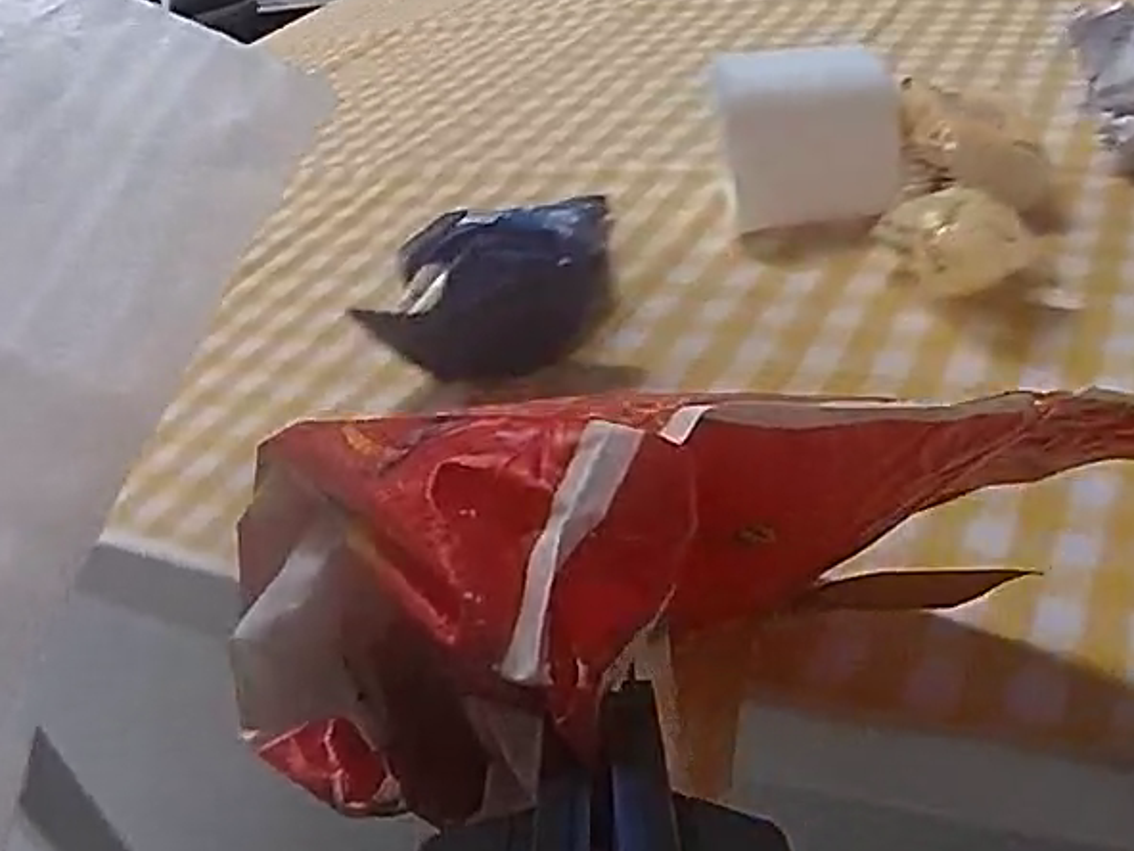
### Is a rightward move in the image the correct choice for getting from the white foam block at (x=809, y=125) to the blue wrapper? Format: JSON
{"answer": "no"}

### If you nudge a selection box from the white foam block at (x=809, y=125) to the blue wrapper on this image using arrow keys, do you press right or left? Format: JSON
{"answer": "left"}

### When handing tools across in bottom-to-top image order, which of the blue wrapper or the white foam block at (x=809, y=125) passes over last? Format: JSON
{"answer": "the white foam block"}

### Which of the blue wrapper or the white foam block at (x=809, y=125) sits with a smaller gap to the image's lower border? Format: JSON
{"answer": "the blue wrapper"}

